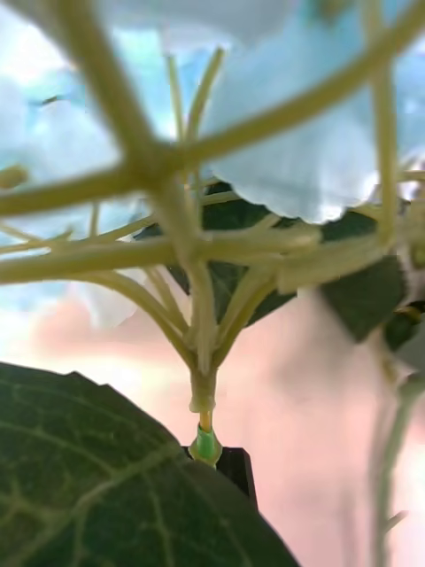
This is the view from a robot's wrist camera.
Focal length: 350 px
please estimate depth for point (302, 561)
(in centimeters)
16.0 cm.
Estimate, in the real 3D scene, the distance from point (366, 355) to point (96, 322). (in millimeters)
119 mm.
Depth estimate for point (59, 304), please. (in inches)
5.4 in.
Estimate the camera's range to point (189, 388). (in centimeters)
14.6 cm.
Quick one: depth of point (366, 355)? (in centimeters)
15.7 cm.
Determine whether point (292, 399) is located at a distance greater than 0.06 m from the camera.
Yes.
